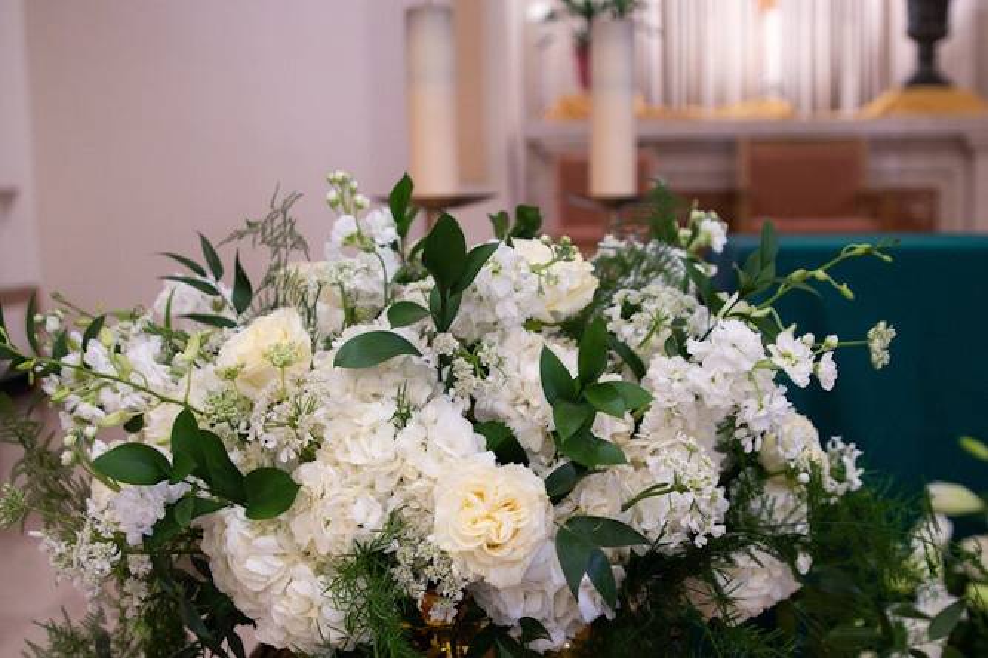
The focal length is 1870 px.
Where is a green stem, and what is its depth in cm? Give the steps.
Location: (119, 381)
Edge pixels: (36, 359), (200, 409)
Size in pixels = sqrt((200 - 36)^2 + (409 - 359)^2) = 171 px
Actual size ≈ 12.1 cm
Distance from the camera = focal length * actual size / size in pixels = 1870 * 12.1 / 171 = 132.3 cm
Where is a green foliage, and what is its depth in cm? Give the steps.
Location: (276, 248)
Edge pixels: (267, 310), (277, 190)
Size in pixels = sqrt((277 - 267)^2 + (310 - 190)^2) = 120 px
Actual size ≈ 10.3 cm
Distance from the camera = focal length * actual size / size in pixels = 1870 * 10.3 / 120 = 160.5 cm
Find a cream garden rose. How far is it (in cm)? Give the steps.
Location: (492, 520)
Edge pixels: (477, 464), (510, 586)
Size in pixels = sqrt((510 - 477)^2 + (586 - 464)^2) = 126 px
Actual size ≈ 8.6 cm
Distance from the camera = focal length * actual size / size in pixels = 1870 * 8.6 / 126 = 127.6 cm
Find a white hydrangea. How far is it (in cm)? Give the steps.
Location: (545, 600)
Edge pixels: (474, 597), (612, 611)
Size in pixels = sqrt((612 - 474)^2 + (611 - 597)^2) = 139 px
Actual size ≈ 9.9 cm
Distance from the camera = focal length * actual size / size in pixels = 1870 * 9.9 / 139 = 133.2 cm
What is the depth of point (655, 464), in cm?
133.0
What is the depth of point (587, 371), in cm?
132.2
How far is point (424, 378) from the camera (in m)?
1.376
